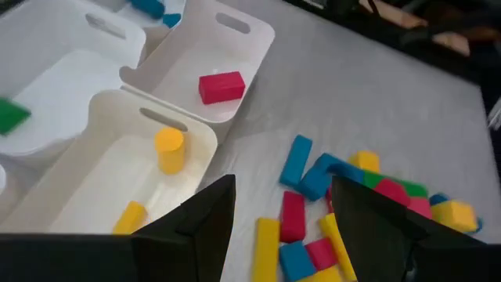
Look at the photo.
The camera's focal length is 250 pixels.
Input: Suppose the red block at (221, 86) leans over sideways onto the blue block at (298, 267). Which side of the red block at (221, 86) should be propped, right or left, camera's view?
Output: right
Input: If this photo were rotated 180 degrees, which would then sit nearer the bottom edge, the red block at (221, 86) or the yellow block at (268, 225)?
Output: the red block
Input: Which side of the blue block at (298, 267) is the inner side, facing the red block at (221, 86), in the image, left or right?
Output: left
